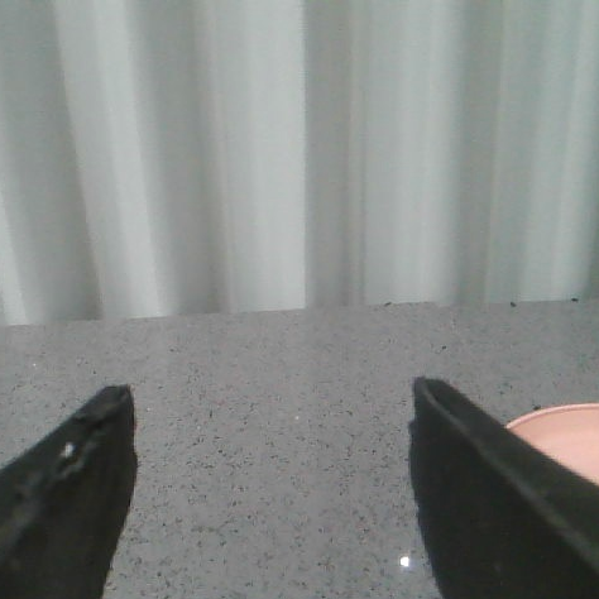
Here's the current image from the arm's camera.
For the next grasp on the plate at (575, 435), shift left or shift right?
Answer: right
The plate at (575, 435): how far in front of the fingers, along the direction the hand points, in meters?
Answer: 0.251
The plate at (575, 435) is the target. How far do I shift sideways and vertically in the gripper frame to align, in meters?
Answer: right 0.206, down 0.170
